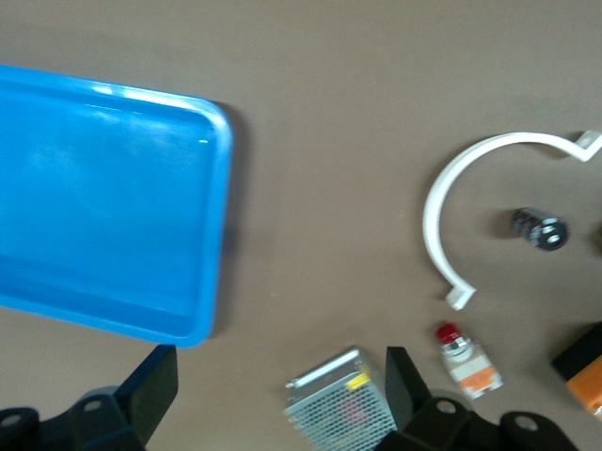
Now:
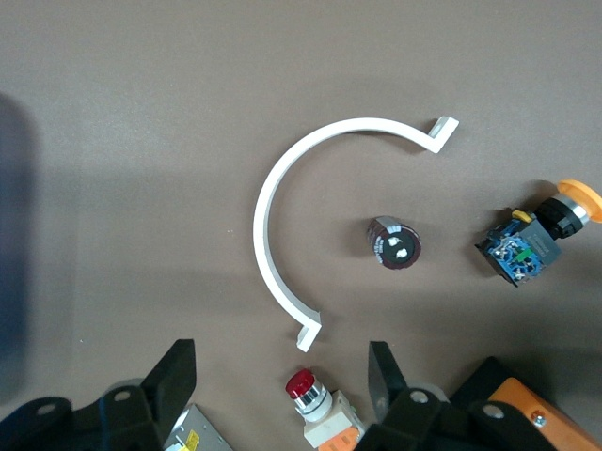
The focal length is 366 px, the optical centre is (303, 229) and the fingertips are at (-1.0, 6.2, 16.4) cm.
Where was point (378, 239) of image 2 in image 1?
[536, 228]
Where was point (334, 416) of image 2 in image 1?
[476, 358]
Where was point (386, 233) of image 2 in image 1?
[542, 223]
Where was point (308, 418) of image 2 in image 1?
[456, 359]
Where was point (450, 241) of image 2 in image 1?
[580, 229]
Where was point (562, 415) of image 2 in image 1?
out of view
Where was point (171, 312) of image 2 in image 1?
[347, 277]
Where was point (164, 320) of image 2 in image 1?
[341, 283]
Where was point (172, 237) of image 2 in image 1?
[354, 219]
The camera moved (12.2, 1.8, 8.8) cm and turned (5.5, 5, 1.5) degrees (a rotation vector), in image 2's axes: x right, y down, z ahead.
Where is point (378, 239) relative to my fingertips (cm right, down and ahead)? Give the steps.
Same point in image 1: (536, 228)
Lens distortion: small
Without the rotation = (536, 228) rotated by (-5.5, -5, -1.5) degrees = (494, 257)
Parallax in x = 494 - 378 = 116 px
Pixels from centre = 494 - 303 = 191 px
Depth = (focal length * move right - pixels from centre * move ahead) / parallax = (366 * 12.2 - 191 * 8.8) / 116 = (4465.2 - 1680.8) / 116 = 2784.4 / 116 = 24.0 cm
Right of the camera = (x - centre x) * depth / focal length = (378 - 303) * 24.0 / 366 = 4.9 cm
Down from the camera = (y - centre y) * depth / focal length = (239 - 229) * 24.0 / 366 = 0.7 cm
From the fingertips = (right, down, depth) - fingertips = (4.9, 0.7, 24.0) - (-1.0, 6.2, 16.4) = (5.9, -5.5, 7.6) cm
Is that point where the fingertips would close? no
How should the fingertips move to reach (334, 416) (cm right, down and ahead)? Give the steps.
Same point in image 1: (476, 358)
Lens distortion: small
Without the rotation = (476, 358) rotated by (-5.5, -5, -1.5) degrees = (448, 389)
Parallax in x = 448 - 334 = 114 px
Pixels from centre = 448 - 303 = 145 px
Depth = (focal length * move right - pixels from centre * move ahead) / parallax = (366 * 12.2 - 145 * 8.8) / 114 = (4465.2 - 1276) / 114 = 3189.2 / 114 = 28.0 cm
Right of the camera: about 2.3 cm
Down from the camera: about 14.5 cm
From the fingertips = (right, down, depth) - fingertips = (2.3, 14.5, 28.0) - (-1.0, 6.2, 16.4) = (3.3, 8.3, 11.6) cm
Is that point where the fingertips would close? no
